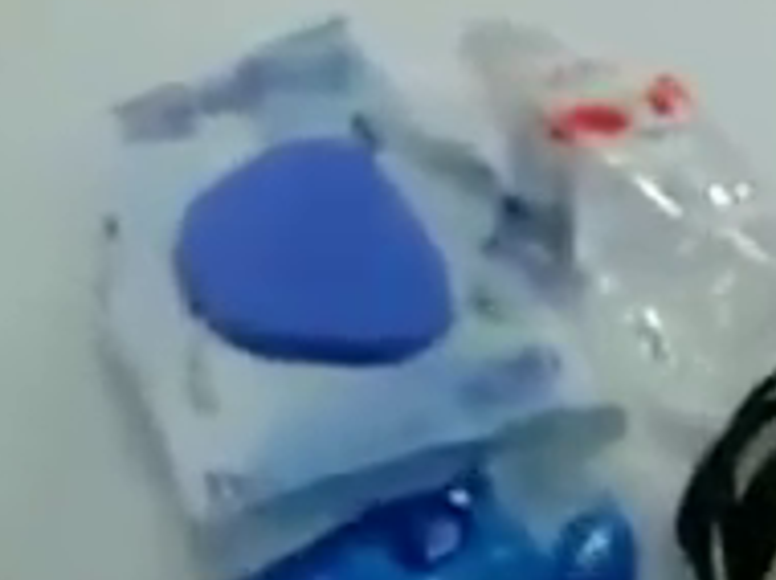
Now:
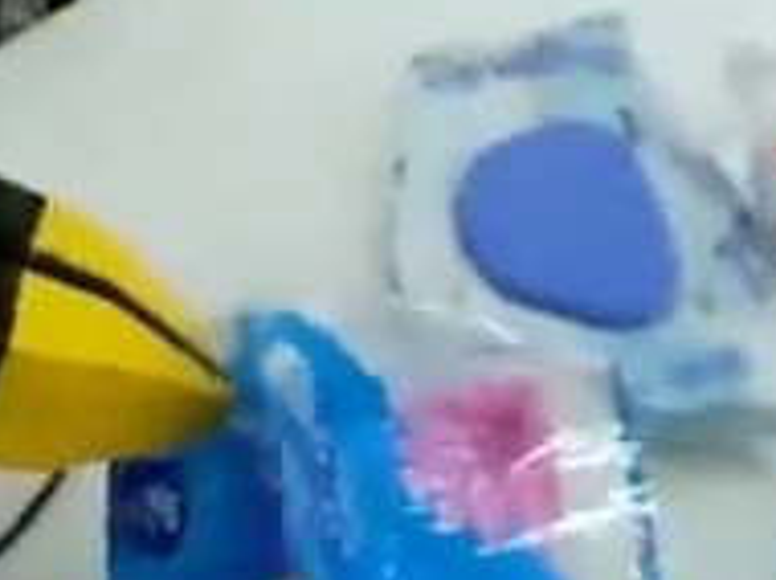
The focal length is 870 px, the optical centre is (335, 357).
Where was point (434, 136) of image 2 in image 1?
[147, 188]
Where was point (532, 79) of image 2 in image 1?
[250, 106]
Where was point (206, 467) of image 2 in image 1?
moved
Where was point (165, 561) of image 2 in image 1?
moved
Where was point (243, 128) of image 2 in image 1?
out of view
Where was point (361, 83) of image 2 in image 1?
[72, 146]
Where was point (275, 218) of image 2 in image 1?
out of view
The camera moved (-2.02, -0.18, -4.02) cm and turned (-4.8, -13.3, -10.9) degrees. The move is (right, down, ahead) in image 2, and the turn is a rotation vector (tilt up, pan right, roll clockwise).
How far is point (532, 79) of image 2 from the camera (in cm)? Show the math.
Match in image 1: (250, 106)
Lens distortion: too large to triangulate
Depth by eye ≈ 35.1 cm
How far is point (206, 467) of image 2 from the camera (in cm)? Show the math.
Match in image 1: it moved, so can't triangulate
Depth by eye ≈ 14.5 cm
